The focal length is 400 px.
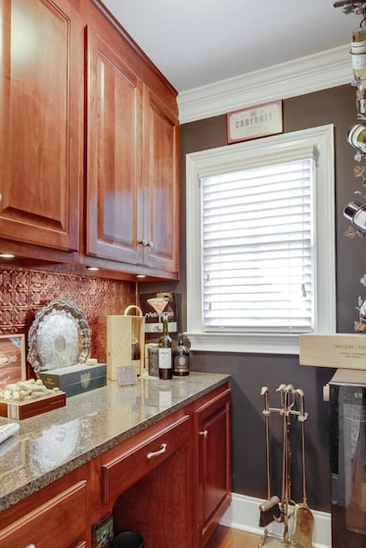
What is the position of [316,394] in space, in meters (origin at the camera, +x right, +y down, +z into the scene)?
(0.72, 0.66, 2.17)

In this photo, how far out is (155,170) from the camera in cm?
225

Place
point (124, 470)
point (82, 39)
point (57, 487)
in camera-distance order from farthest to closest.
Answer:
point (82, 39), point (124, 470), point (57, 487)

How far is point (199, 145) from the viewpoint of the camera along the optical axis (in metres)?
2.54

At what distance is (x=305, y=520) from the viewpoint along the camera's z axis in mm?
2041

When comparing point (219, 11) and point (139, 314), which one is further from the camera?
point (139, 314)

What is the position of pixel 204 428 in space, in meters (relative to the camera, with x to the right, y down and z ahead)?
(0.10, 0.76, 1.93)

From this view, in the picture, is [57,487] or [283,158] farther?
[283,158]

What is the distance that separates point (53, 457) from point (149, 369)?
124cm

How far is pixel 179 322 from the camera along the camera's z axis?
254 centimetres

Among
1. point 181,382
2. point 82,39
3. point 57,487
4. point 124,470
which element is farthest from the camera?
point 181,382

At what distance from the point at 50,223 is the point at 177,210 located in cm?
118

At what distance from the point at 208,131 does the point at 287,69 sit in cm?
55

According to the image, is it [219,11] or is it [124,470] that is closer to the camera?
[124,470]

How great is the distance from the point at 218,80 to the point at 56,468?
2256 mm

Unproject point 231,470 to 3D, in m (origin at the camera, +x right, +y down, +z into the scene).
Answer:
(0.28, 1.16, 2.32)

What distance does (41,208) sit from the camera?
141cm

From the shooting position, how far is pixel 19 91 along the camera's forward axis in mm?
1326

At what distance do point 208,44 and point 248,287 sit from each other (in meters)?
1.33

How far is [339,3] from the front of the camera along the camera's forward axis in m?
1.67

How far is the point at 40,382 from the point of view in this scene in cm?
165

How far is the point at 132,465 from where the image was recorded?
1.33 m

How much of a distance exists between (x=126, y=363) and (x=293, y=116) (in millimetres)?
1681
